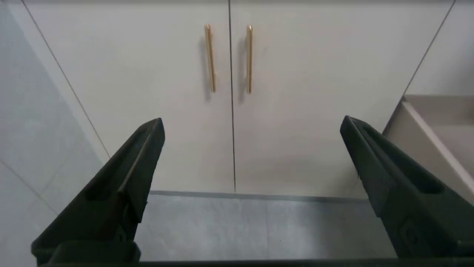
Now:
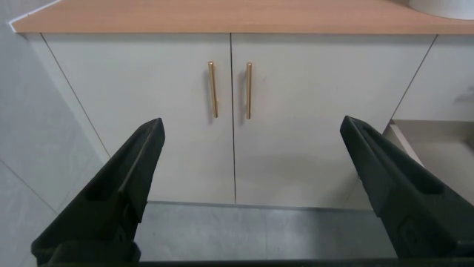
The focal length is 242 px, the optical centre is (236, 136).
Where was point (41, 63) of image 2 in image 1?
[21, 30]
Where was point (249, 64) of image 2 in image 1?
[250, 28]
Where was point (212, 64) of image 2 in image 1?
[208, 28]
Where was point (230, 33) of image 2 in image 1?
out of view
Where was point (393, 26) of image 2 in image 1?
out of view
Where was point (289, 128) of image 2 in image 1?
[293, 106]
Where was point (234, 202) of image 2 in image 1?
[234, 191]
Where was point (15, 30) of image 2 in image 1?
out of view
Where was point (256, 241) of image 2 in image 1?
[257, 233]
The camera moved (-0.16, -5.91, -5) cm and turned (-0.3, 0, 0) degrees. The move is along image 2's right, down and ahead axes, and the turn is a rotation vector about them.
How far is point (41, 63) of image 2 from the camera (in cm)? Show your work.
Same point in image 1: (21, 30)
Lens distortion: small
With the camera's turn undone = (21, 30) rotated by (0.3, 0, 0) degrees = (21, 28)
Parallax in y = 28 − 63 = -35 px
Pixels from centre = 28 − 136 = -108 px
Depth = (focal length × move down − pixels from centre × move ahead) / parallax = (242 × (-5.91) − (-108) × (-5)) / (-35) = (-1430.22 − 540) / (-35) = -1970.22 / (-35) = 56.3 cm
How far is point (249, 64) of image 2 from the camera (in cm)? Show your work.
Same point in image 1: (250, 28)
Lens distortion: small
With the camera's turn undone = (250, 28) rotated by (0.3, 0, 0) degrees = (250, 26)
Parallax in y = 26 − 64 = -38 px
Pixels from centre = 26 − 136 = -110 px
Depth = (focal length × move down − pixels from centre × move ahead) / parallax = (242 × (-5.91) − (-110) × (-5)) / (-38) = (-1430.22 − 550) / (-38) = -1980.22 / (-38) = 52.1 cm
